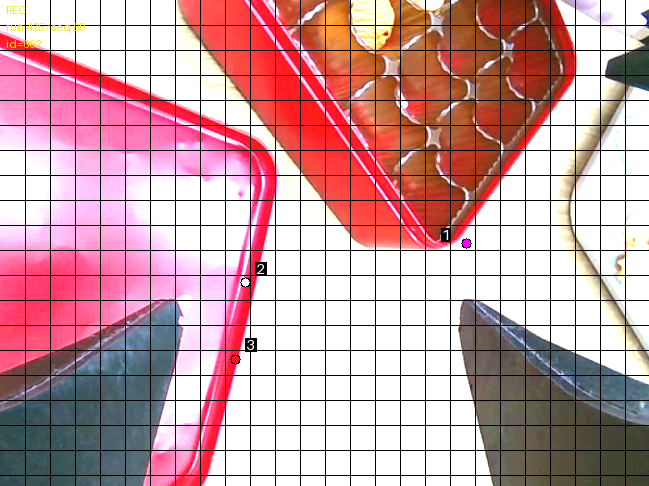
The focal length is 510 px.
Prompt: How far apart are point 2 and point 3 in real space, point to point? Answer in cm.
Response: 3.8

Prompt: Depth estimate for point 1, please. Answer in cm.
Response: 35.3

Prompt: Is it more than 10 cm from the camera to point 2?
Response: yes

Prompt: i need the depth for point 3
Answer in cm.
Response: 25.3

